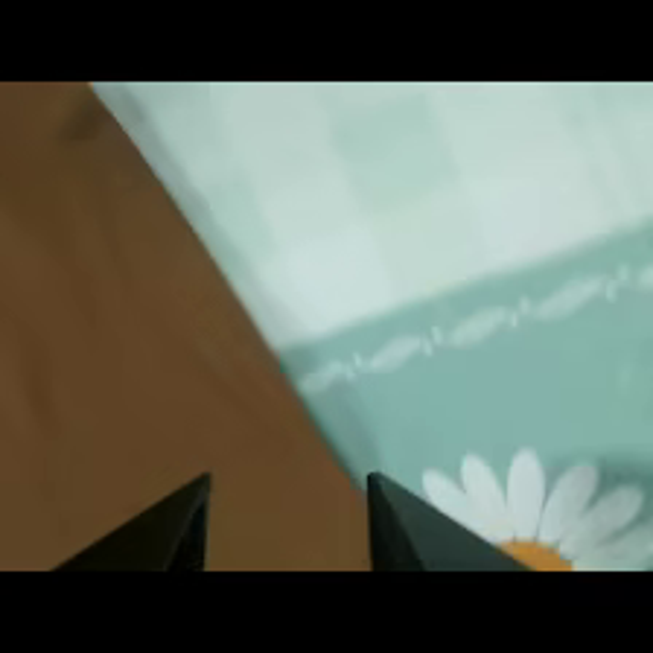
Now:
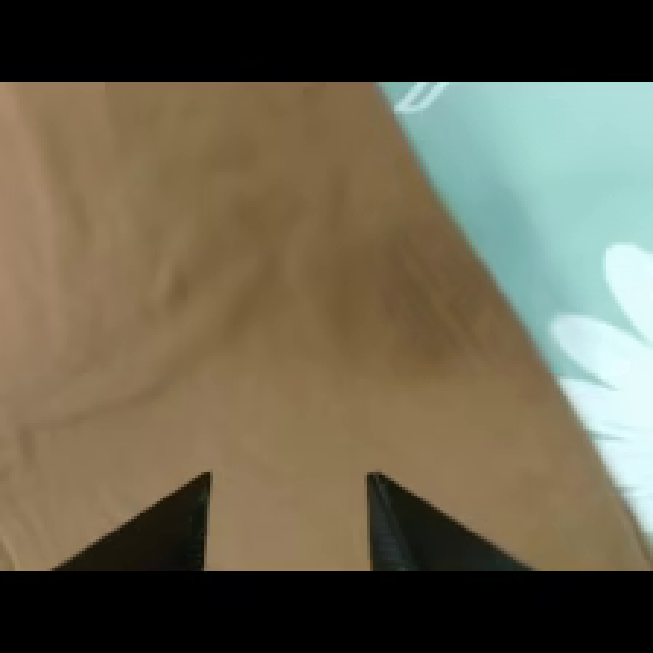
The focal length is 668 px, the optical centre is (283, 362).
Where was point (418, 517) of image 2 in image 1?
on the gripper
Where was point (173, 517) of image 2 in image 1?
on the gripper
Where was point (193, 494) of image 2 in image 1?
on the gripper
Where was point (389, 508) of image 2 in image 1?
on the gripper
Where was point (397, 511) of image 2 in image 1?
on the gripper
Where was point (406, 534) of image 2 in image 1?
on the gripper
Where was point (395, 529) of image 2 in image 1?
on the gripper
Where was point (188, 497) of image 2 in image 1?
on the gripper
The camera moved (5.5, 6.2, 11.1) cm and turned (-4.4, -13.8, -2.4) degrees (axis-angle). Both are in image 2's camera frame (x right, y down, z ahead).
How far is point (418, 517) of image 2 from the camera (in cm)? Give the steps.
Same point in image 1: it moves with the camera, so can't triangulate
Depth: about 16.1 cm
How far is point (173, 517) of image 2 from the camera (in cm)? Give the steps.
Same point in image 1: it moves with the camera, so can't triangulate
Depth: about 15.8 cm
